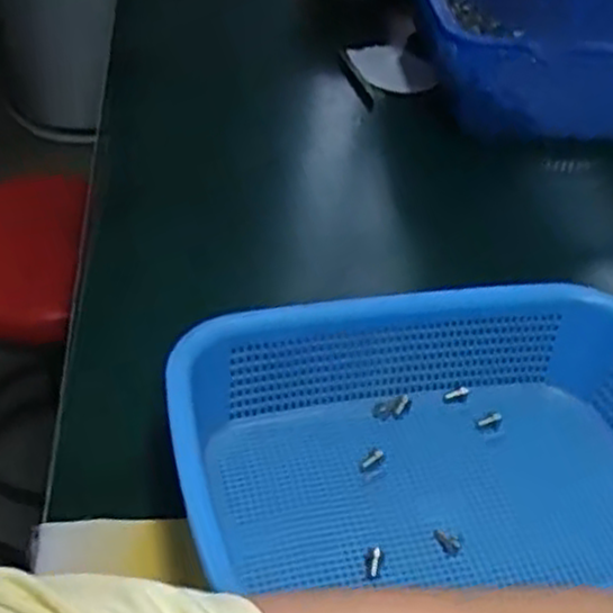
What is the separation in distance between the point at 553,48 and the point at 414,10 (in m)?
0.278

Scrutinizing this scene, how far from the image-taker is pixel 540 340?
53.2 centimetres

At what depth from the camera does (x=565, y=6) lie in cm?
96.8

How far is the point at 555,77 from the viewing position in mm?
769

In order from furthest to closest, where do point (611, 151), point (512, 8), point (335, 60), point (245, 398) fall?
point (335, 60)
point (512, 8)
point (611, 151)
point (245, 398)

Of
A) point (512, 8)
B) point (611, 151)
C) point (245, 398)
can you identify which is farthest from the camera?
point (512, 8)

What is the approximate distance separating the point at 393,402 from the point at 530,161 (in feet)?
1.540

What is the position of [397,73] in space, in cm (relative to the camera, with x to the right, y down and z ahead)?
(9.6, -24.6, 93.6)

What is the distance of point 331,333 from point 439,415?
0.089 metres

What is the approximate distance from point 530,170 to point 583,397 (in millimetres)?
435

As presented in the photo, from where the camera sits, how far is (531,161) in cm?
90.3

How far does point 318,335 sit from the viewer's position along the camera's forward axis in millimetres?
494

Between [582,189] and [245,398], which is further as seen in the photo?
[582,189]

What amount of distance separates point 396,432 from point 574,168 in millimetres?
471

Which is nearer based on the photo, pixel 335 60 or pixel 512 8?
pixel 512 8

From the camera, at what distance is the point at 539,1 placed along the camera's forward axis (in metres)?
0.970

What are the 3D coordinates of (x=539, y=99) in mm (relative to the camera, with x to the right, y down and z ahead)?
(211, -187, 803)

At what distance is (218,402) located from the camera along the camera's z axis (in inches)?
19.26

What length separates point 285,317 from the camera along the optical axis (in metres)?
0.479

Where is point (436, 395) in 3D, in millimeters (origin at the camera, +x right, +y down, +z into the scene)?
(81, 55, 535)

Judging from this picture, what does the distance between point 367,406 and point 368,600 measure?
266mm

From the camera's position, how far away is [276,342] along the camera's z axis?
0.485 m

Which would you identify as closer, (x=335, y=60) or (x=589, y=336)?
(x=589, y=336)
